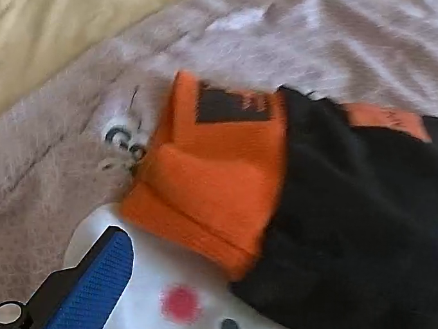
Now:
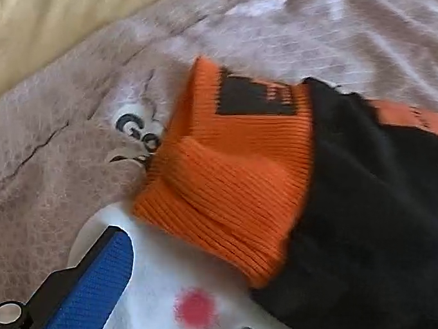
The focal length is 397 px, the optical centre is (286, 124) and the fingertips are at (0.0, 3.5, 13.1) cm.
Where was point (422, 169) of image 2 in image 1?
[395, 168]
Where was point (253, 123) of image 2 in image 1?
[230, 130]
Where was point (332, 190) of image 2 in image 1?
[305, 189]
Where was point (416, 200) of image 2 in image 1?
[389, 198]
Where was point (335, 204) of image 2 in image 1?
[308, 203]
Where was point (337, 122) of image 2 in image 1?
[310, 125]
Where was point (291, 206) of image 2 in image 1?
[266, 205]
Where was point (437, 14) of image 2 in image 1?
[413, 17]
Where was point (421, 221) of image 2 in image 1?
[394, 217]
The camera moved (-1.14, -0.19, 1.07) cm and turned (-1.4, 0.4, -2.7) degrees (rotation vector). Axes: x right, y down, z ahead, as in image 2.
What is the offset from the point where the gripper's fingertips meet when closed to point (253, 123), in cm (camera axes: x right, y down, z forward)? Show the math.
Match in image 1: (230, 130)
Lens distortion: small
With the camera's turn undone = (230, 130) rotated by (1.4, -0.4, 2.7) degrees = (227, 118)
Parallax in x = 227 - 253 = -26 px
Pixels from centre = 227 - 286 = -59 px
Depth = (focal length · move right - pixels from centre · move ahead) / parallax = (397 · (-1.14) - (-59) · 1.07) / (-26) = (-452.58 - (-63.13)) / (-26) = -389.45 / (-26) = 15.0 cm
Right of the camera = (x - centre x) · depth / focal length = (253 - 286) · 15.0 / 397 = -1.2 cm
Down from the camera = (y - centre y) · depth / focal length = (123 - 124) · 15.0 / 397 = 0.0 cm
Offset = (right, down, depth) - fingertips = (-1.2, 0.0, 15.0) - (0.0, 3.5, 13.1) = (-1.2, -3.5, 1.9) cm
Would closing now pinch that exact spot? no
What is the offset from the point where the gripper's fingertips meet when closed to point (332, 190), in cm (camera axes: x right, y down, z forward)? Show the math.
Match in image 1: (305, 189)
Lens distortion: small
With the camera's turn undone = (305, 189) rotated by (1.4, -0.4, 2.7) degrees = (299, 180)
Parallax in x = 299 - 332 = -33 px
Pixels from centre = 299 - 286 = 13 px
Depth = (focal length · move right - pixels from centre · move ahead) / parallax = (397 · (-1.14) - 13 · 1.07) / (-33) = (-452.58 - 13.91) / (-33) = -466.49 / (-33) = 14.1 cm
Right of the camera = (x - centre x) · depth / focal length = (332 - 286) · 14.1 / 397 = 1.6 cm
Down from the camera = (y - centre y) · depth / focal length = (190 - 124) · 14.1 / 397 = 2.3 cm
Offset = (right, down, depth) - fingertips = (1.6, 2.3, 14.1) - (0.0, 3.5, 13.1) = (1.6, -1.2, 1.0) cm
Would closing now pinch that exact spot? maybe
